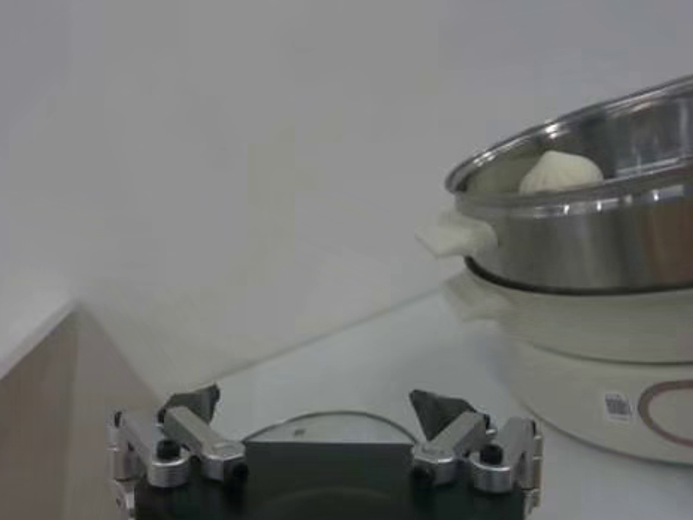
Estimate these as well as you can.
<question>need width of the handle located at (459, 234)
(Unit: centimeters) Number only.</question>
<answer>5.0</answer>
<question>In this picture, how far from the camera is the handle located at (459, 234), in centimeters? Number only.</question>
<answer>38.6</answer>
